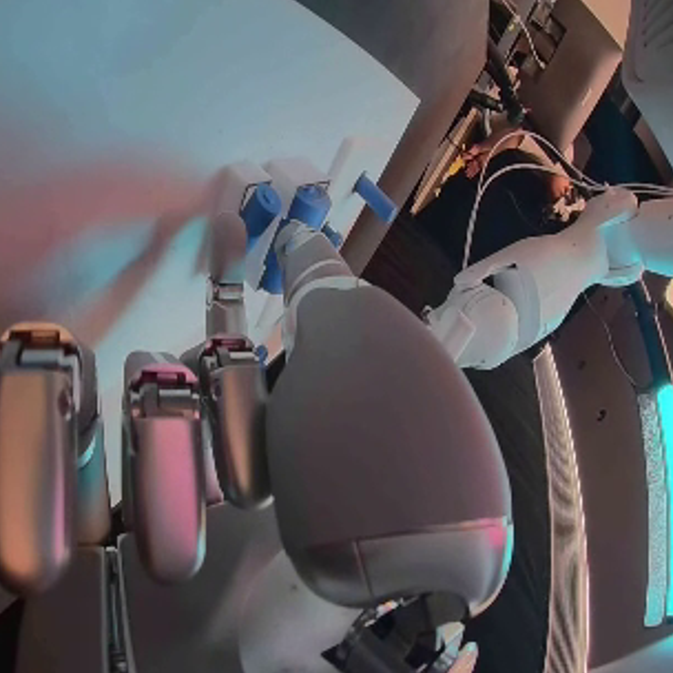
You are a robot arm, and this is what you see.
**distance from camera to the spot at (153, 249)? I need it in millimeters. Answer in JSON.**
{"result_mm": 107}

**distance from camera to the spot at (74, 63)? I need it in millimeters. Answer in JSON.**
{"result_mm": 40}

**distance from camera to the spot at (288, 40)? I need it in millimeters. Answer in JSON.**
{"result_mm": 98}

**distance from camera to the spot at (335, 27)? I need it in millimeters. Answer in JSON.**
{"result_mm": 115}

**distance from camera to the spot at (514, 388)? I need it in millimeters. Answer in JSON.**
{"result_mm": 2469}

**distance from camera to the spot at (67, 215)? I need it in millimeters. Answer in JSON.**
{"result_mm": 62}

